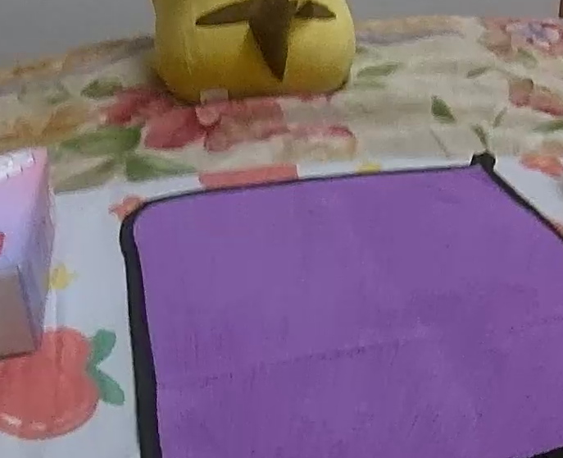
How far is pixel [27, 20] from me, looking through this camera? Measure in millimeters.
1482 millimeters.
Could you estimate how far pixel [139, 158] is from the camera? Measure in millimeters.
565 millimeters.
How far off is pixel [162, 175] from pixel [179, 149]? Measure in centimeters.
5.7 centimeters.
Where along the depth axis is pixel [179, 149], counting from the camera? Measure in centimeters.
58.0 centimeters.
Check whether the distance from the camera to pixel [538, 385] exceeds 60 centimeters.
No.
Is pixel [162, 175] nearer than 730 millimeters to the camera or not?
Yes.
